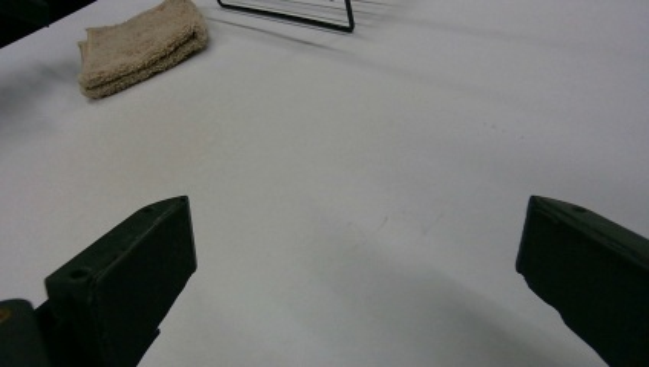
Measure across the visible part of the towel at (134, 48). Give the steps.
Real size: about 12.6 cm
Edges: (81, 68), (204, 23)
Apparent size = sqrt((204 - 81)^2 + (68 - 23)^2) = 131 px
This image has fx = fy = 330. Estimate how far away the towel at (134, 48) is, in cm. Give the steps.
Depth = focal length * real size / apparent size = 330 * 12.6 / 131 = 31.7 cm
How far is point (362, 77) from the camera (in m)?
0.233
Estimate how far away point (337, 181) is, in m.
0.179
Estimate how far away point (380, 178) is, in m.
0.174
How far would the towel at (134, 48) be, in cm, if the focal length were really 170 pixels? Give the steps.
Depth = focal length * real size / apparent size = 170 * 12.6 / 131 = 16.4 cm
